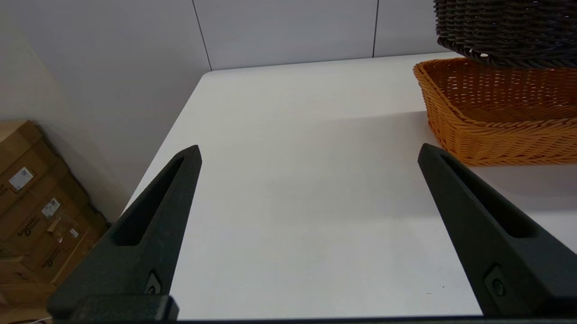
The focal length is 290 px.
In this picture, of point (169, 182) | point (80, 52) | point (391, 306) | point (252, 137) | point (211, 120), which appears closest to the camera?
point (169, 182)

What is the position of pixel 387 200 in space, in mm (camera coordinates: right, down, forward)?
(121, 44, 370)

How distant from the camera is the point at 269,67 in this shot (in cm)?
70.1

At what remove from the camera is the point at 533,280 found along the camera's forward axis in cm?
6.4

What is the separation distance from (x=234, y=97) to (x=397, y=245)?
43.0 cm

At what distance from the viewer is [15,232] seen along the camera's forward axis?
75.0cm

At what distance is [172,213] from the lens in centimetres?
8.9

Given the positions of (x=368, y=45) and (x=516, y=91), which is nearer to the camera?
(x=516, y=91)

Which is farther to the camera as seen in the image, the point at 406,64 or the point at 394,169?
the point at 406,64

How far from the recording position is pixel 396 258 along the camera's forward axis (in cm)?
31.0

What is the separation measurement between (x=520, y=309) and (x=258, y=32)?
688 millimetres

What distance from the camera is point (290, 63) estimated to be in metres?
0.705

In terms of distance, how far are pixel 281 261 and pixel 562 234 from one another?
1.002ft

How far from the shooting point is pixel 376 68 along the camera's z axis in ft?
2.173

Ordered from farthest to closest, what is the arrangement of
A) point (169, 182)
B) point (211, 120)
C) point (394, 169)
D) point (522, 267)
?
point (211, 120)
point (394, 169)
point (169, 182)
point (522, 267)

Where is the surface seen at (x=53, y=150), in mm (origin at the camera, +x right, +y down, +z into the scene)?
(-709, -45, 854)

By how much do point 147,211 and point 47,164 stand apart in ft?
3.286

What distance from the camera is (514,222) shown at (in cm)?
8.2

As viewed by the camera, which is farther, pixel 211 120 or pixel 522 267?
pixel 211 120

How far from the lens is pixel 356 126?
1.621 ft

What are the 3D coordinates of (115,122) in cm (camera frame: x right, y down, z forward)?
(-48.0, -11.7, 78.0)

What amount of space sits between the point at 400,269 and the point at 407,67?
0.504 meters
